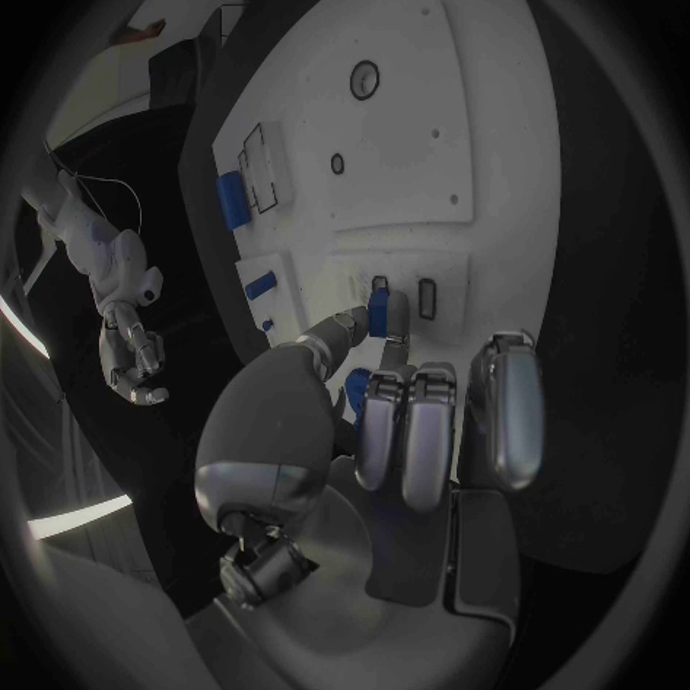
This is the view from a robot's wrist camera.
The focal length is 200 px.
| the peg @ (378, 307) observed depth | 0.13 m |
